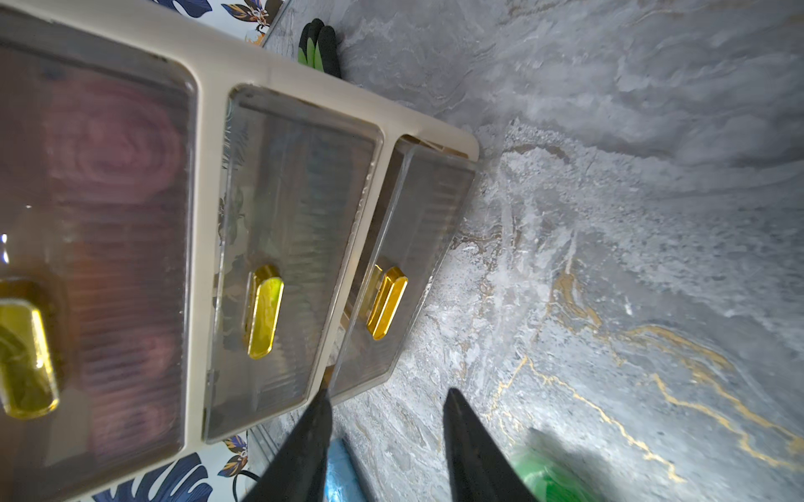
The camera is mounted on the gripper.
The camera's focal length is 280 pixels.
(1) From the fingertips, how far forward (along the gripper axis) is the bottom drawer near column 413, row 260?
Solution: Approx. 10.0 cm.
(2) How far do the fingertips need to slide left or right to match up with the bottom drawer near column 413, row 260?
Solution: Approximately 1.4 cm to the right.
